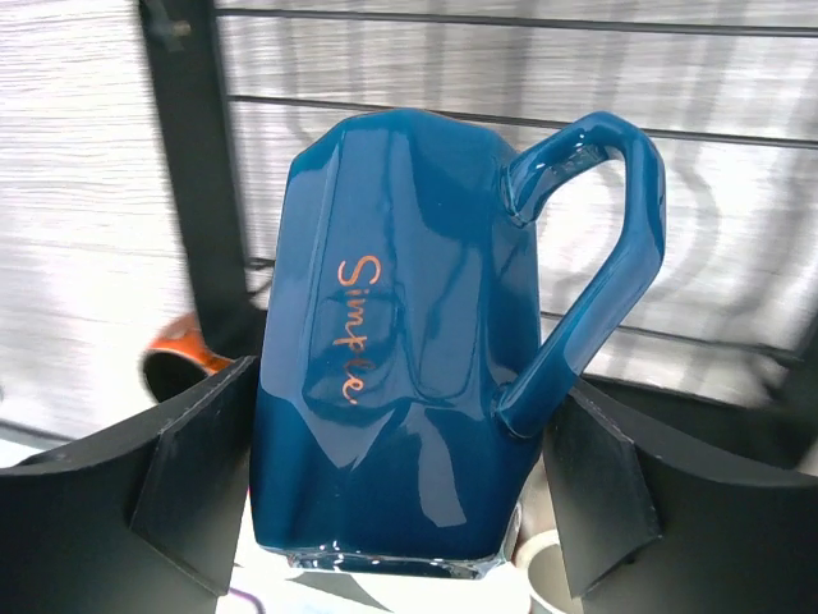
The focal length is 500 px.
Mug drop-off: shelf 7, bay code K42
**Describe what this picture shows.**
A gripper holds a shiny blue mug with orange writing, in front of a black metal rack with other cups behind it.

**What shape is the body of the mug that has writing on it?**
Faceted, with flat sides

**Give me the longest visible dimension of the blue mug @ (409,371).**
about 10.2 centimetres

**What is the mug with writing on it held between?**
Two dark gripper fingers

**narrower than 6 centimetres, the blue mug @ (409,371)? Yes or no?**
no

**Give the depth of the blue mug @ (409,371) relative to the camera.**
about 10.3 centimetres

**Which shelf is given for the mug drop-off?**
Shelf 7

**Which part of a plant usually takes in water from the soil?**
The roots

